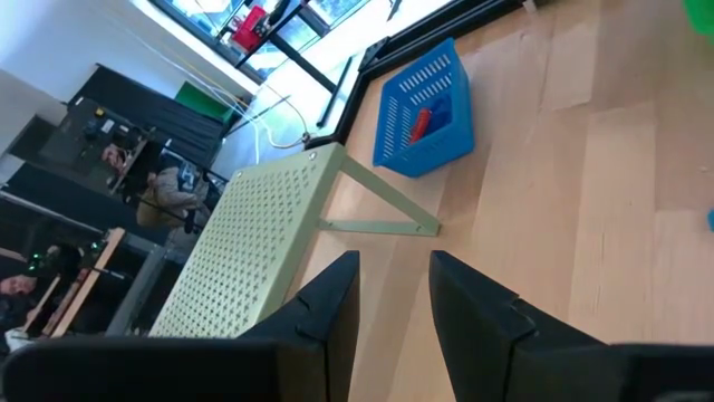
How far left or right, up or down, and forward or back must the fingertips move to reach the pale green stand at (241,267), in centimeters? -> 11.5 cm to the left, then 10.4 cm down, then 18.1 cm forward
